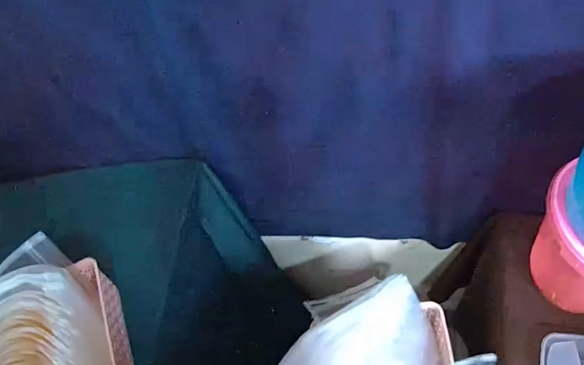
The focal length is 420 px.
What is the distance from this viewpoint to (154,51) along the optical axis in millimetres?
568

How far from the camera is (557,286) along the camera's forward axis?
0.56 meters

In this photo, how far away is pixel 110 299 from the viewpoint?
0.58 metres

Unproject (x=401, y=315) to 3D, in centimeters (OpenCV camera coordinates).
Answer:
(17.1, 21.0, 62.6)

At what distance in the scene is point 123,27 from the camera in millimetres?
548

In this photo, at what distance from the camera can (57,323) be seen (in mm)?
439

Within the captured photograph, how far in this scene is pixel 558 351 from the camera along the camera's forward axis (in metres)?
0.49

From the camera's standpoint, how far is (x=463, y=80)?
1.698 ft

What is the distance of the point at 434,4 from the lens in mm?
441

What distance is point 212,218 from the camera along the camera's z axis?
78.6cm
